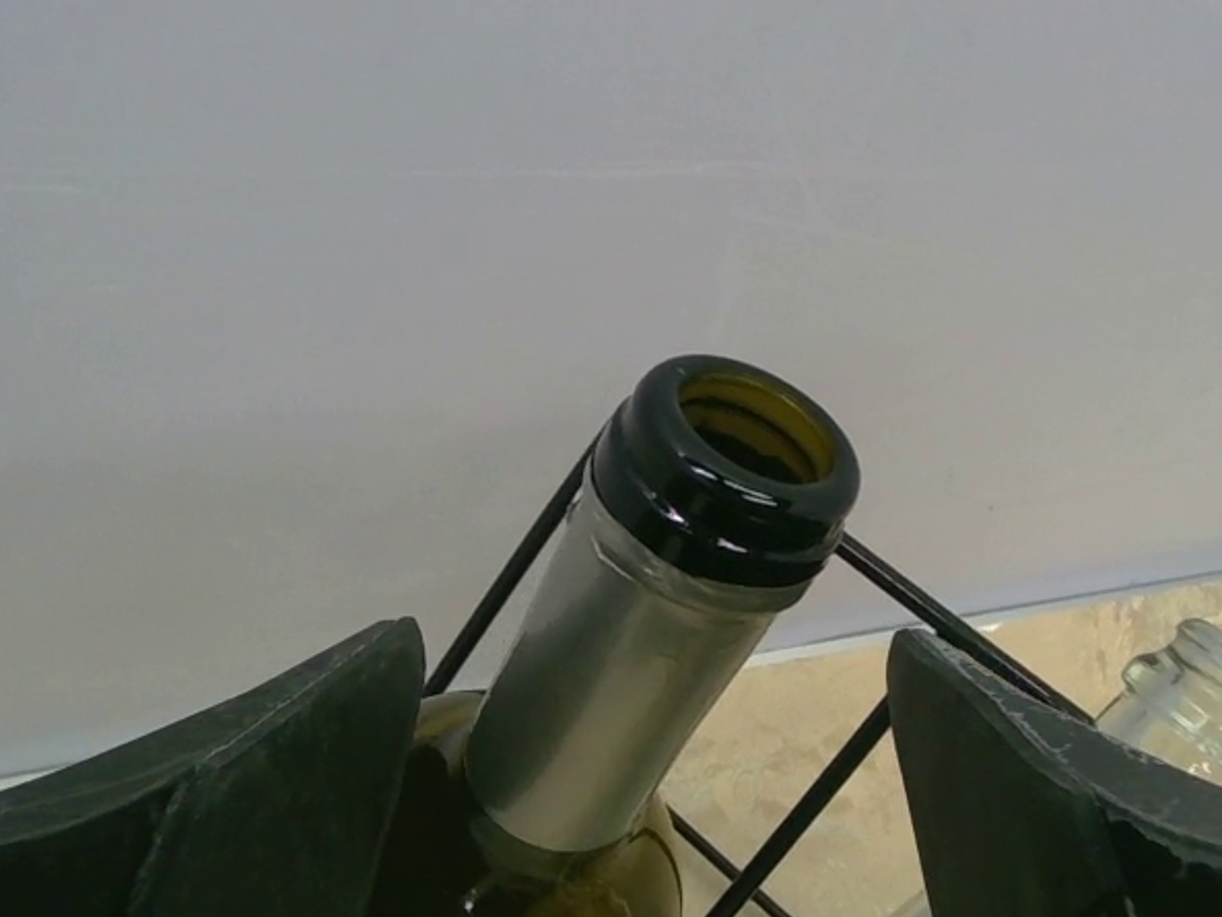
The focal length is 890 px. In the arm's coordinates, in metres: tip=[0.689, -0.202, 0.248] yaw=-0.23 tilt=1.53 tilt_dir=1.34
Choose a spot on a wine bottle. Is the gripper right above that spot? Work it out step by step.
Wine bottle: at (524, 897)
Where the gripper would land: (653, 645)
Gap right in the image ≈ -0.016 m
Gap up in the image ≈ -0.033 m
Image right, in the arm's axes = (cos(yaw), sin(yaw)) = (cos(-0.23), sin(-0.23)) = (0.974, -0.228)
Image up, in the arm's axes = (-sin(yaw), cos(yaw)) = (0.228, 0.974)
Move = gap right * image right + gap up * image up = -0.016 * (0.974, -0.228) + (-0.033) * (0.228, 0.974) = (-0.023, -0.028) m
Target = tip + move = (0.689, -0.202) + (-0.023, -0.028) = (0.666, -0.230) m
Distance to move = sqrt((-0.023)^2 + (-0.028)^2) = 0.036 m
Lined up (within 0.02 m)? 0.036 >= 0.02, so no
